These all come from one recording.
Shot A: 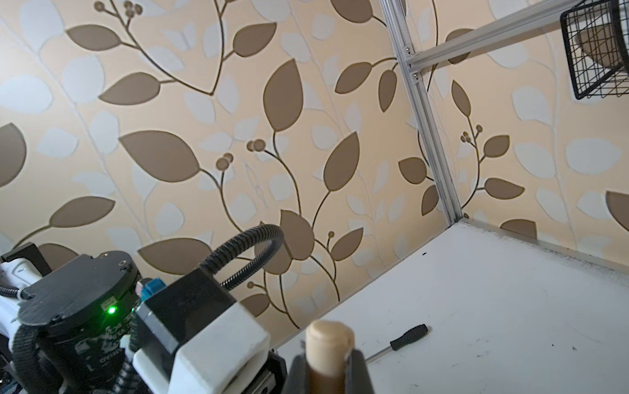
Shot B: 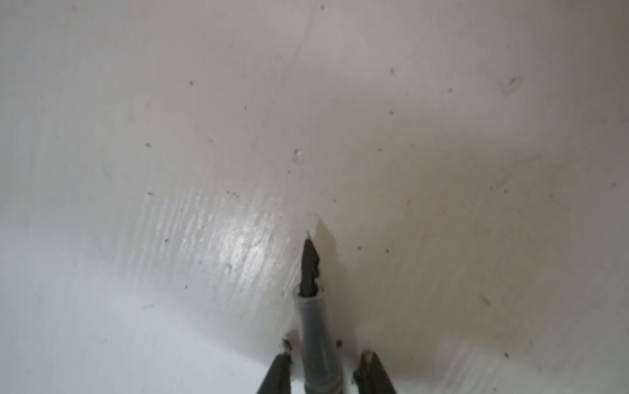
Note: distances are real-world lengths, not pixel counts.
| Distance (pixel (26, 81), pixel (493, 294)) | 13.7 centimetres |
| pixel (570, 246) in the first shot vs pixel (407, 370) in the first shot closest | pixel (407, 370) in the first shot |
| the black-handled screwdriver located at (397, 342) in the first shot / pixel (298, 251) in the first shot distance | 31.7 centimetres |
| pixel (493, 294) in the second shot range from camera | 8.4 centimetres |
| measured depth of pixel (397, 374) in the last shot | 9.5 centimetres |
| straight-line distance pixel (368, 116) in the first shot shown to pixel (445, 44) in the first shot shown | 22.6 centimetres |
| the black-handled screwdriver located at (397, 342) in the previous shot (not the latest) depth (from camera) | 56.0 centimetres |
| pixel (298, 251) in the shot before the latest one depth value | 77.9 centimetres |
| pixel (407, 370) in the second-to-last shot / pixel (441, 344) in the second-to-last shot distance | 7.7 centimetres |
